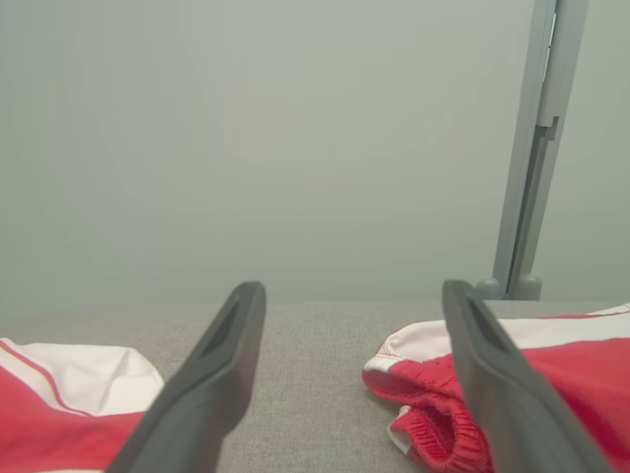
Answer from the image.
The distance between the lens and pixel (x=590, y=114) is 62.1 centimetres.
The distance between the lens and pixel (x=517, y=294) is 73.5 centimetres.
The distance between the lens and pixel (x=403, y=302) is 42.3 centimetres.
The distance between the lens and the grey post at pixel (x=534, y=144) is 64.5 centimetres.
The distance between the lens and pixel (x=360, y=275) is 72.7 centimetres.
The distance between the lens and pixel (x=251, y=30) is 60.7 centimetres.
